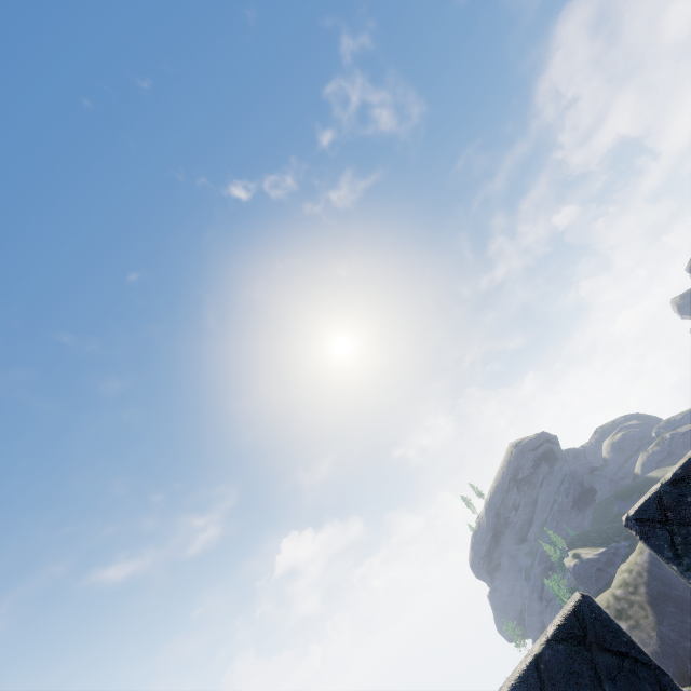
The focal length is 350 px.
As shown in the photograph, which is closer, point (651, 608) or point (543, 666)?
point (543, 666)

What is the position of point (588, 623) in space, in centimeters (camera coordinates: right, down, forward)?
(116, 132, 164)

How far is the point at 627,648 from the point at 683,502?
1.33m

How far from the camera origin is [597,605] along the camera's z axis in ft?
5.59

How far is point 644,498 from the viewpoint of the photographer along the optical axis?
98.5 inches

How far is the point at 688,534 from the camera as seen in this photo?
231 centimetres

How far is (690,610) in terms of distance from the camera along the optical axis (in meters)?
73.6

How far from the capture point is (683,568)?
2266 millimetres

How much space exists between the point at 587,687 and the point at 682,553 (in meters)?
1.47

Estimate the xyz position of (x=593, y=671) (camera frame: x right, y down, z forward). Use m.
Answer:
(1.08, 1.42, 1.51)

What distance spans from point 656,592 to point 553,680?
4633 inches

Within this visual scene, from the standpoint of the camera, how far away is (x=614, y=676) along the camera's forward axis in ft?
4.91

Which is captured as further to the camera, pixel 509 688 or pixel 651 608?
pixel 651 608

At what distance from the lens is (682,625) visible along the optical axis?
71.8m

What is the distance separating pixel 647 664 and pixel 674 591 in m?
118

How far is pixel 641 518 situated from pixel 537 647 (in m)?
1.51

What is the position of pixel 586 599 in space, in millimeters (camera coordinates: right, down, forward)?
(1200, 1264, 1718)

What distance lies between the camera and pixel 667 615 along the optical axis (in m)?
74.1

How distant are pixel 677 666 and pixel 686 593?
1588cm

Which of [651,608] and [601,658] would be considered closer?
[601,658]
